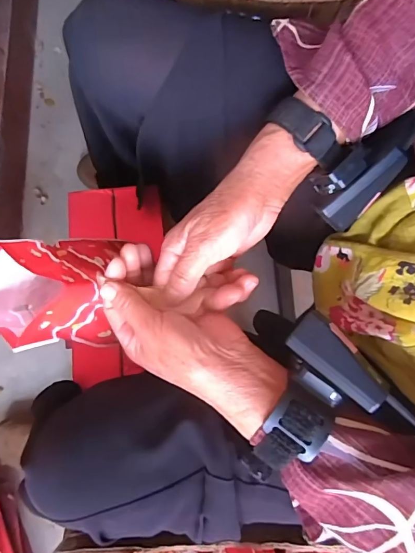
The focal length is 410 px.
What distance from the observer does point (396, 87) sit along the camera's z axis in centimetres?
30.0

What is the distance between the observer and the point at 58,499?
0.275 meters

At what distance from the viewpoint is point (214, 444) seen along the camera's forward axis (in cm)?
28.7

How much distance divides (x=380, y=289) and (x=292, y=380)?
106mm

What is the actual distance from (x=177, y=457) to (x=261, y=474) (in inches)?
2.26

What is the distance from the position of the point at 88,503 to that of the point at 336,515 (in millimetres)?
160

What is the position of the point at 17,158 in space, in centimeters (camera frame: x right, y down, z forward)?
(-39.0, -24.0, 77.7)

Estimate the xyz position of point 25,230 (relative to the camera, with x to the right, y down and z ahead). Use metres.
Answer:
(-0.378, -0.095, 0.793)

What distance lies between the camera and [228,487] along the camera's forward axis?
0.280 meters

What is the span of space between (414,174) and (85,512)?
1.100 feet

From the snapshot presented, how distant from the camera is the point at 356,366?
289mm

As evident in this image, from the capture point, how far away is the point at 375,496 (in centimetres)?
25.6

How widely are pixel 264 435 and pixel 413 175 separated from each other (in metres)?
0.217

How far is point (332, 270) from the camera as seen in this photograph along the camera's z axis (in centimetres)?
40.4

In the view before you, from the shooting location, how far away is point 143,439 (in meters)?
0.288

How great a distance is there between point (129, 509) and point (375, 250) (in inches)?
10.48

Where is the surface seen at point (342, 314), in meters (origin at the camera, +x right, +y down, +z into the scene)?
(0.114, 0.032, 0.372)

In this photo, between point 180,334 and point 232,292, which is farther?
point 232,292

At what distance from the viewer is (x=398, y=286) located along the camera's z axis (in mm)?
325
